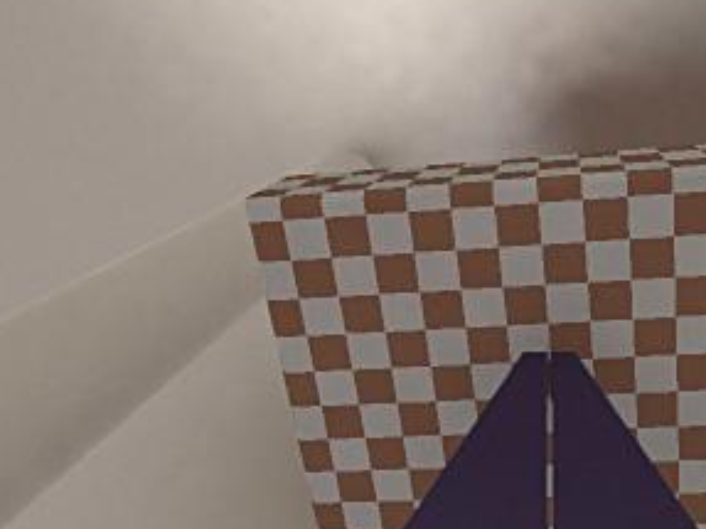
Tell me if the surface at (126, 60) is nearer to the camera than 0.5 meters. no
Determine the distance from the surface at (399, 50) to the surface at (126, 60). 0.364 meters
Which sits further from the lens, the surface at (397, 385) or the surface at (65, 517)? the surface at (65, 517)
The surface at (520, 257) is less than 0.07 meters from camera, true? no
The surface at (399, 50) is less than 0.37 meters from camera, true? no
How far are the surface at (520, 257) and the surface at (397, 385) from each other? 0.051 meters
